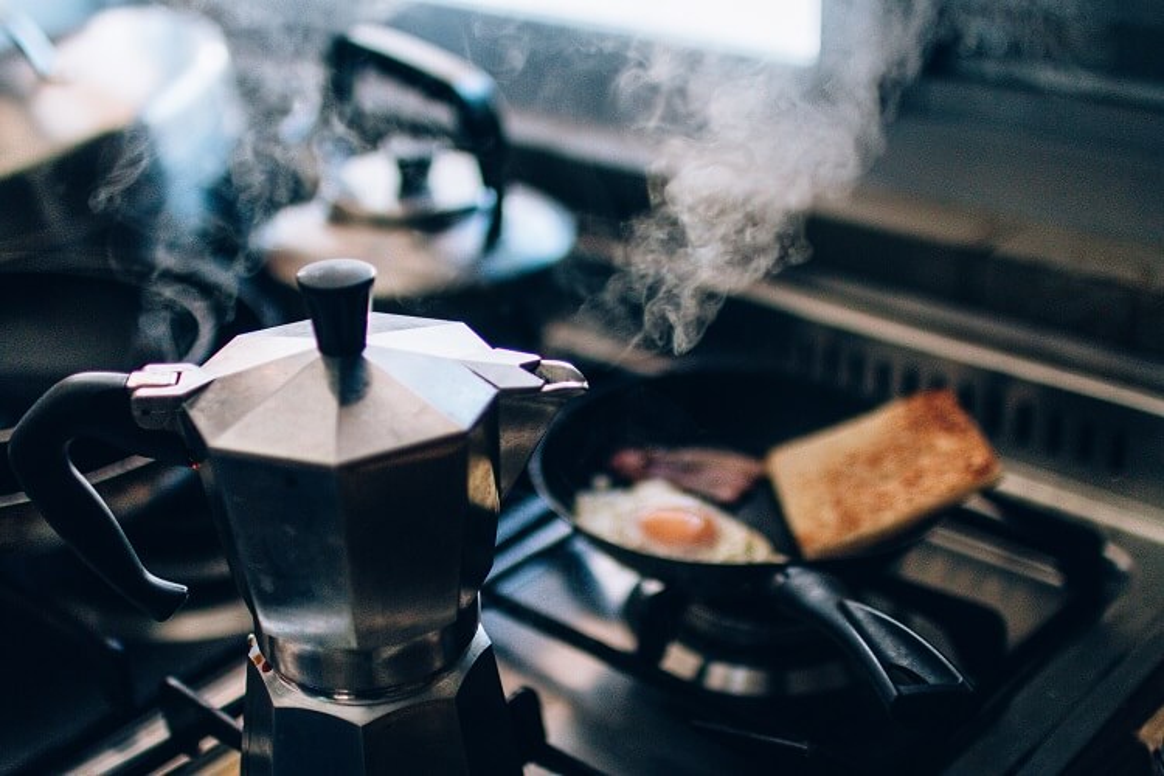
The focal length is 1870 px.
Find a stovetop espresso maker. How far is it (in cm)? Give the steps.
Location: (331, 516)
Endpoints: (219, 353), (508, 772)
Span in the image = sqrt((508 - 219)^2 + (772 - 353)^2) = 509 px
Actual span ≈ 18.1 cm
Distance from the camera = focal length * actual span / span in the image = 1870 * 18.1 / 509 = 66.5 cm
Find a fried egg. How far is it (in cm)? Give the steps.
Location: (668, 523)
Endpoints: (575, 500), (772, 550)
Span in the image = sqrt((772 - 575)^2 + (550 - 500)^2) = 203 px
Actual span ≈ 9.8 cm
Distance from the camera = focal length * actual span / span in the image = 1870 * 9.8 / 203 = 90.3 cm
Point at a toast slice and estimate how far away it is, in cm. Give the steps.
Location: (880, 474)
Endpoints: (784, 508), (983, 436)
Span in the image = sqrt((983 - 784)^2 + (508 - 436)^2) = 212 px
Actual span ≈ 10.0 cm
Distance from the camera = focal length * actual span / span in the image = 1870 * 10.0 / 212 = 88.2 cm
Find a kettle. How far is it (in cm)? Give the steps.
Location: (418, 182)
Endpoints: (334, 39), (498, 322)
Span in the image = sqrt((498 - 334)^2 + (322 - 39)^2) = 327 px
Actual span ≈ 17.0 cm
Distance from the camera = focal length * actual span / span in the image = 1870 * 17.0 / 327 = 97.2 cm
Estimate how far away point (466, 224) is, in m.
0.963
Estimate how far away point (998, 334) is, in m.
0.955
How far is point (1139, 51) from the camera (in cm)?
96.2
